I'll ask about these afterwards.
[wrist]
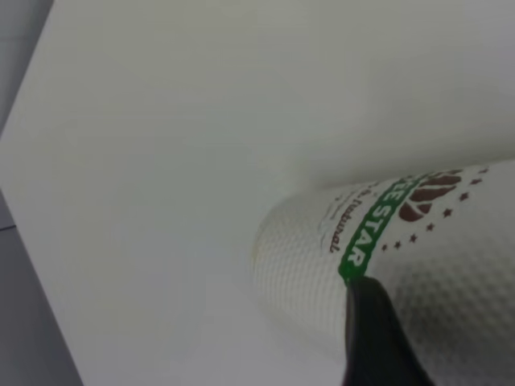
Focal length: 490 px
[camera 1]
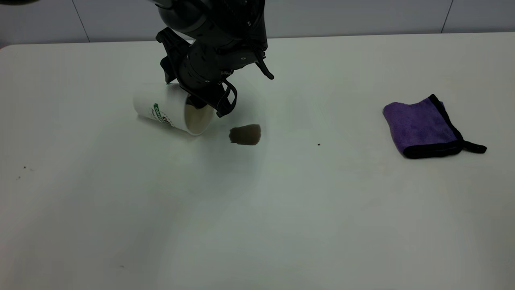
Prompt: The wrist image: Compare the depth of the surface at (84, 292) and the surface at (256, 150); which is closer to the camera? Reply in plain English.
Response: The surface at (256, 150) is nearer.

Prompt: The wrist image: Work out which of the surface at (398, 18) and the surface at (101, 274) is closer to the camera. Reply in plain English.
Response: I'd say the surface at (398, 18).

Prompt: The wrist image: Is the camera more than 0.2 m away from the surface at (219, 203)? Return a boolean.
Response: True

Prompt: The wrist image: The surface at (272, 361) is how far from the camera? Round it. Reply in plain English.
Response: Roughly 0.30 m from the viewpoint.

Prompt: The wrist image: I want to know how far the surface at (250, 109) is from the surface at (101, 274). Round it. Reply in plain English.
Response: Looks like 0.25 m.

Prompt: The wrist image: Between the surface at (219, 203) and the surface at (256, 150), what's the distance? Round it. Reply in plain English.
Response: The distance is about 0.05 m.

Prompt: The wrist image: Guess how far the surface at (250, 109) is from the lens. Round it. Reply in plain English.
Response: It's roughly 0.26 m from the lens.

